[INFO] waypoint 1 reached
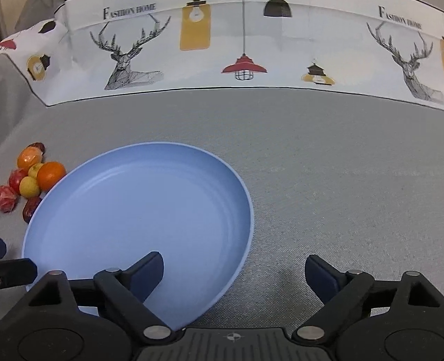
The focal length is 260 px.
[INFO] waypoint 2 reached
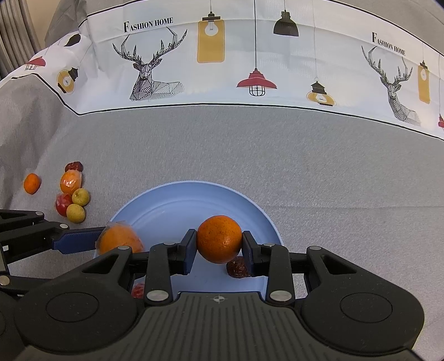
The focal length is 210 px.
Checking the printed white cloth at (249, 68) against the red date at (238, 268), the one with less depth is the red date.
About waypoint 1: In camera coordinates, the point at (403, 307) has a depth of 5.7 cm.
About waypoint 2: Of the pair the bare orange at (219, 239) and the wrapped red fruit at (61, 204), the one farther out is the wrapped red fruit.
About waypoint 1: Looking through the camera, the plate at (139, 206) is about 22.8 cm away.
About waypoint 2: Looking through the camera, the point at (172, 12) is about 36.4 cm away.
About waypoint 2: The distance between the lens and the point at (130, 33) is 38.7 cm.
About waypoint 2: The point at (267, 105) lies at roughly 37.0 cm from the camera.
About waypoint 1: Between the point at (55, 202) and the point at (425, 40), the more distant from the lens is the point at (425, 40).
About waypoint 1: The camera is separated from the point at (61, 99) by 46.0 cm.
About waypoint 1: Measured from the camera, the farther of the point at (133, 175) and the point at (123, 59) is the point at (123, 59).
